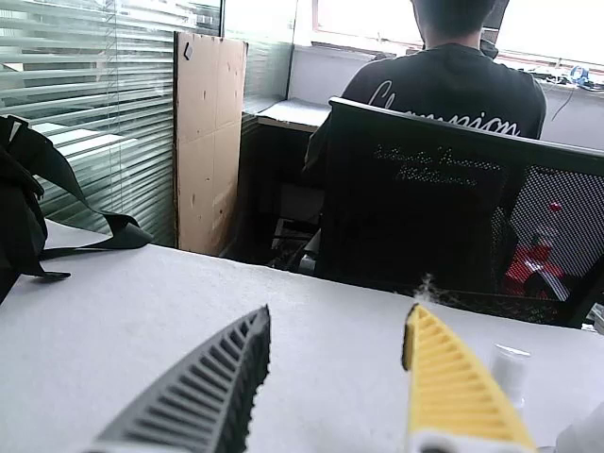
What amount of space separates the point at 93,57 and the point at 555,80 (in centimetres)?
198.3

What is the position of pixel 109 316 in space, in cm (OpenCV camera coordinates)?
(-19.1, 8.8, 42.1)

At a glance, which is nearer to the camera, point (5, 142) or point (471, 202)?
point (5, 142)

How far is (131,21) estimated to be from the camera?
2.723ft

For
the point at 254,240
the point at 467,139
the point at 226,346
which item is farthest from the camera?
the point at 254,240

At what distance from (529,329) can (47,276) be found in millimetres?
538

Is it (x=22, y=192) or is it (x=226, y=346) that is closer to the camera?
(x=226, y=346)

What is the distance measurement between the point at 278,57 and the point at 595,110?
141.9cm

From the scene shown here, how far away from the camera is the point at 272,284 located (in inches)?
20.08

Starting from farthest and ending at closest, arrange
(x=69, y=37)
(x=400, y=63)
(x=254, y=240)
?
(x=254, y=240), (x=400, y=63), (x=69, y=37)

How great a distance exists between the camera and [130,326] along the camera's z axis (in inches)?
16.28

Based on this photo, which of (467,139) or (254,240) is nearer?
(467,139)

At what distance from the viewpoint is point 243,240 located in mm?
1712

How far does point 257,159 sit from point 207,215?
1.804 ft

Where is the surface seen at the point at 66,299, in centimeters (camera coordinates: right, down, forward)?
(-24.2, 7.4, 43.6)

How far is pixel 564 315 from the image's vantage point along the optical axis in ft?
2.181

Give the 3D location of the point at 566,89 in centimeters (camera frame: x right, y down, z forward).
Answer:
(117.3, -61.4, 189.4)

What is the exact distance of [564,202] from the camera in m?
0.580

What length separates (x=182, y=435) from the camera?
0.080 meters

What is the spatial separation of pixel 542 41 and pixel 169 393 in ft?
7.992

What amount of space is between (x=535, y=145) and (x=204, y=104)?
0.852 m

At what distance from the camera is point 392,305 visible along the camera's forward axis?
504mm

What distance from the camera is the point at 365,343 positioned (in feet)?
1.426
